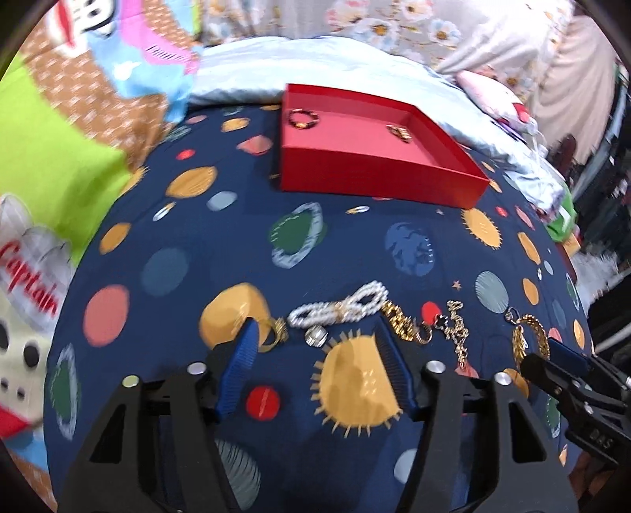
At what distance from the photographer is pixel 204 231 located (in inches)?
7.21

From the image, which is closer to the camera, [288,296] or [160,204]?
[288,296]

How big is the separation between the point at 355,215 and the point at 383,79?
0.576 meters

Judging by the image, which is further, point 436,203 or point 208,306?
point 436,203

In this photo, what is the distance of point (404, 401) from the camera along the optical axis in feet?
0.225

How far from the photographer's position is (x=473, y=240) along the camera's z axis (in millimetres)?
229

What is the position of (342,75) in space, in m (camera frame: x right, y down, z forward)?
(0.062, -0.423, 0.451)

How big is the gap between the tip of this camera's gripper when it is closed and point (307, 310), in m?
0.025

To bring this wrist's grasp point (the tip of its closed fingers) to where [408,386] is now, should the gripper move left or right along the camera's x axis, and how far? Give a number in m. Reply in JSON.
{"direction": "right", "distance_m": 0.031}

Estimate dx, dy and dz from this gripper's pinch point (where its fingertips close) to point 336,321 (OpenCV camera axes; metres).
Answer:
(0.014, 0.007, 0.021)

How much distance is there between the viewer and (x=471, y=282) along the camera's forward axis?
19.6cm

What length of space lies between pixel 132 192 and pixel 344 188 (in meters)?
0.227

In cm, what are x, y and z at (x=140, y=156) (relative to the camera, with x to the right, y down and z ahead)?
(-23.0, -13.2, 23.8)

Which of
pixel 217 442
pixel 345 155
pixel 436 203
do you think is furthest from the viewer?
pixel 436 203

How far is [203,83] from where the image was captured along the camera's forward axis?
31.9cm

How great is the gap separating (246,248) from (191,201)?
3.17 inches

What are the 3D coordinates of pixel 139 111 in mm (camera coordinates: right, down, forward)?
(-247, -203, 227)

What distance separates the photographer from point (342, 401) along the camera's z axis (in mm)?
127

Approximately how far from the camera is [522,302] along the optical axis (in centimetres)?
19.1

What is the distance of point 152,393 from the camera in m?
0.060

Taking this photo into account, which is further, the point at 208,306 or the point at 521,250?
the point at 521,250

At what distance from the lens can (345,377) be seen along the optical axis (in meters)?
0.136

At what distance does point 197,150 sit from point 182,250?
0.158 meters

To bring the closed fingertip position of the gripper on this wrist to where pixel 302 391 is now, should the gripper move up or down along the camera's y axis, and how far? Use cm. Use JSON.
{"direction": "down", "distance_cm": 4.5}

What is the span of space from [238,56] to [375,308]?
0.734 metres

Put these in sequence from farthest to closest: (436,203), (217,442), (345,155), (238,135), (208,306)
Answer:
(238,135) → (436,203) → (345,155) → (208,306) → (217,442)

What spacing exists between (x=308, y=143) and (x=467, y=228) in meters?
0.221
